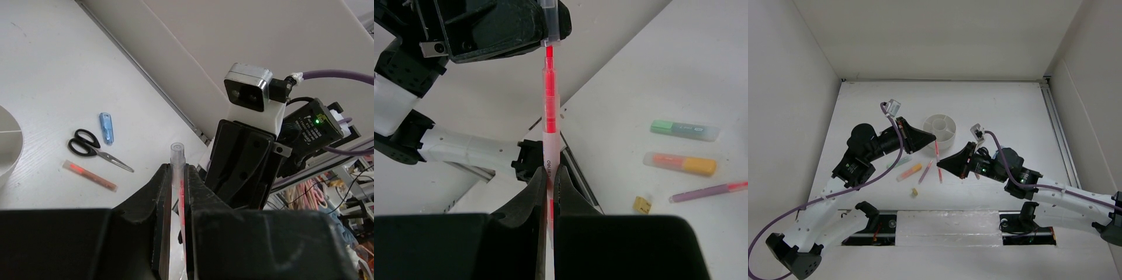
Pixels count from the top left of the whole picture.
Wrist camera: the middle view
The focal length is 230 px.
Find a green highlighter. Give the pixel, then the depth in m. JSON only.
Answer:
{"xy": [684, 130], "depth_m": 0.403}

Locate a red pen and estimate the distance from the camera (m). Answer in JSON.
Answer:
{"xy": [549, 111], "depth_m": 0.124}

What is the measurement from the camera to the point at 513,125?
75.4 cm

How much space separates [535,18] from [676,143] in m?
0.38

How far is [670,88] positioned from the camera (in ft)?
1.59

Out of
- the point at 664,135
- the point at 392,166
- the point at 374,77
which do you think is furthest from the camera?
the point at 392,166

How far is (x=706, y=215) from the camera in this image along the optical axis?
1.065ft

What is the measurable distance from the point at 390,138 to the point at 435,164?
370 millimetres

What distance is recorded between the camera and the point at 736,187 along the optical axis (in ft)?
1.03

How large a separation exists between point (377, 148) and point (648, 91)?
1.828ft

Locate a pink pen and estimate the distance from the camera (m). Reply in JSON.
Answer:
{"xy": [707, 191], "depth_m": 0.333}

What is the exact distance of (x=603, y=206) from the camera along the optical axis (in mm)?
444

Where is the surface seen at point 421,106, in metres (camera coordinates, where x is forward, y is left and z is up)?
(0.640, 0.393, 0.099)

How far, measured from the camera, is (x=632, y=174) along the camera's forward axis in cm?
43.8

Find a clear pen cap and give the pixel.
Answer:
(551, 23)

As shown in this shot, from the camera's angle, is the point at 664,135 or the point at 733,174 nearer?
the point at 733,174

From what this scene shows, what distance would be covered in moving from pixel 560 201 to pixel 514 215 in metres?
0.02

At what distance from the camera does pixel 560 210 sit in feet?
0.26

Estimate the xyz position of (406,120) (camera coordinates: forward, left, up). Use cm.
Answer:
(42.9, 29.3, 4.0)

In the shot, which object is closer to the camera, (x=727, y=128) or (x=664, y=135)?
(x=727, y=128)

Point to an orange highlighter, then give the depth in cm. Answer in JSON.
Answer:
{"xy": [679, 164], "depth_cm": 37.5}

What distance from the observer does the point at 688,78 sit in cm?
46.7
